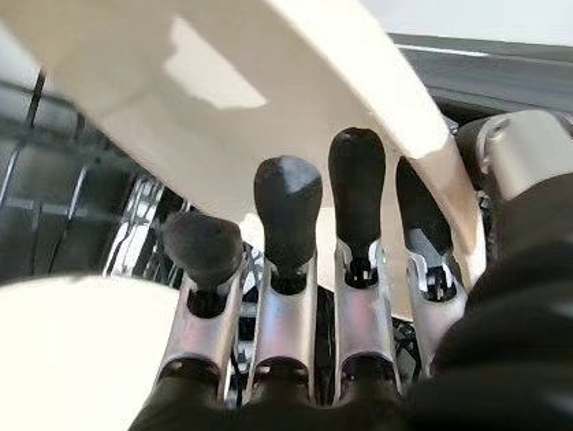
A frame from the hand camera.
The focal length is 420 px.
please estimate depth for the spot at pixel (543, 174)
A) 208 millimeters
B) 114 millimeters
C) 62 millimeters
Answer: C)
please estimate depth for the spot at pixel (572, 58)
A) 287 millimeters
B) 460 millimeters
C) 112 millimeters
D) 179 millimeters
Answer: D)
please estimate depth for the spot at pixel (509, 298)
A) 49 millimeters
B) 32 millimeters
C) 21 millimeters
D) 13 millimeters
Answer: A)
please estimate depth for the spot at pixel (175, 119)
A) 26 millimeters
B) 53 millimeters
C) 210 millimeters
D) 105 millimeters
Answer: C)
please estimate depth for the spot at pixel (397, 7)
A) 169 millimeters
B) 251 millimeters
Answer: B)
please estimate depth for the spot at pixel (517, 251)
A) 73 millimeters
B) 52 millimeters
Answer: B)
